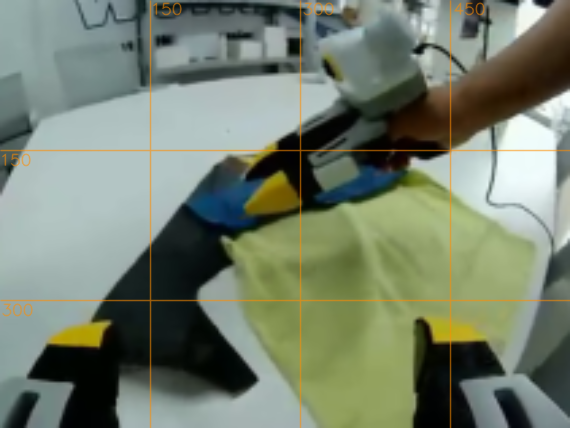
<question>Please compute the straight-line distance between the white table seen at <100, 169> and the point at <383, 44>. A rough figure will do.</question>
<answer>46 cm.</answer>
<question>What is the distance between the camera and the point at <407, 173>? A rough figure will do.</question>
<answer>41 cm.</answer>
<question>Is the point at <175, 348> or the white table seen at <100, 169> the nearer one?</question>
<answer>The point at <175, 348>.</answer>
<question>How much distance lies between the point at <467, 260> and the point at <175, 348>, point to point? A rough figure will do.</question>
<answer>31 cm.</answer>
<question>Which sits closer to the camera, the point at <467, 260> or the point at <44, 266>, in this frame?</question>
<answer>The point at <44, 266>.</answer>
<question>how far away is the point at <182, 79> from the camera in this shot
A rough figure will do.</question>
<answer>227 cm.</answer>
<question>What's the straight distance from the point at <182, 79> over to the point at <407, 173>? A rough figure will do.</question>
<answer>247 cm.</answer>
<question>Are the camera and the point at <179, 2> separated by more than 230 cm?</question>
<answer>No.</answer>
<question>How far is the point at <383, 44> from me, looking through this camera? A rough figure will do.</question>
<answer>16 cm.</answer>
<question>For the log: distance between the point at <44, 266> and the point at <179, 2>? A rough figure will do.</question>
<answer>207 cm.</answer>
